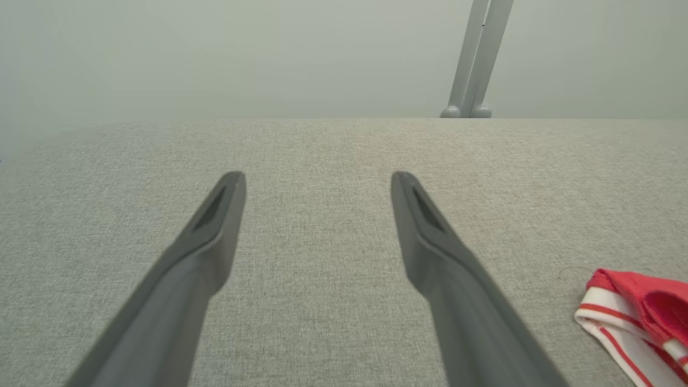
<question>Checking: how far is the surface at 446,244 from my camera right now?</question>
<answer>About 8.2 cm.</answer>
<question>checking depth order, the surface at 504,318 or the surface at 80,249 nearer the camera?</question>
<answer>The surface at 504,318.</answer>
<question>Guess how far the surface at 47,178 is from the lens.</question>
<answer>About 29.7 cm.</answer>
